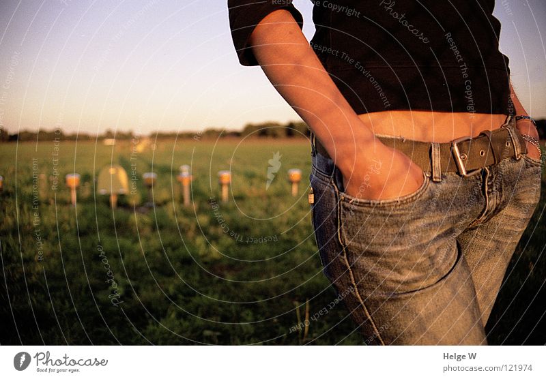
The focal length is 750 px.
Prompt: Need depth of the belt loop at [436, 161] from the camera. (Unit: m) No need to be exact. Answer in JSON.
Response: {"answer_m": 1.06}

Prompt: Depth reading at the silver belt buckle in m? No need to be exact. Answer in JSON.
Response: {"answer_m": 1.07}

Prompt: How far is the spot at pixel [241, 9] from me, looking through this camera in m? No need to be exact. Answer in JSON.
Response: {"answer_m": 1.00}

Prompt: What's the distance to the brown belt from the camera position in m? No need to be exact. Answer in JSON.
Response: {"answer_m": 1.07}

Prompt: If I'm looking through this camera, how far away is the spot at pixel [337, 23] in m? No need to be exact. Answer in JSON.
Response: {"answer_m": 1.07}

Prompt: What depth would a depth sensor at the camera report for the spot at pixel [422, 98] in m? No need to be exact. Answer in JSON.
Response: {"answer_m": 1.08}

